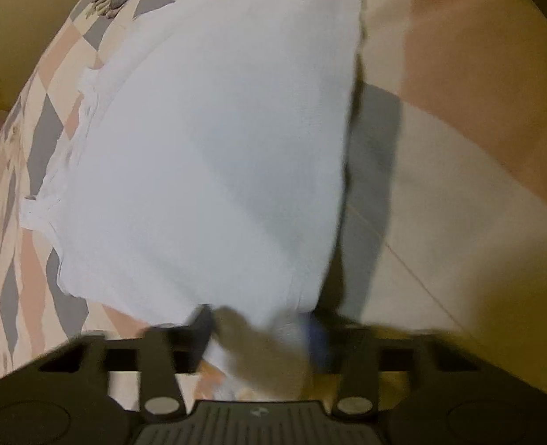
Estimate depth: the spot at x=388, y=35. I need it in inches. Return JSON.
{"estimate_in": 5.5}

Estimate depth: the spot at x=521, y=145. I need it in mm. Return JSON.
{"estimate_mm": 98}

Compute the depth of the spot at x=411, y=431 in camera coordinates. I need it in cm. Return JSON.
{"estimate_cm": 4.9}

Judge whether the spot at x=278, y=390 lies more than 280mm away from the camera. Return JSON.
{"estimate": false}

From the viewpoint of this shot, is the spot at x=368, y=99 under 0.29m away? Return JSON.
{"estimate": true}

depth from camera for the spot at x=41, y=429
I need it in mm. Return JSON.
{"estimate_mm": 41}

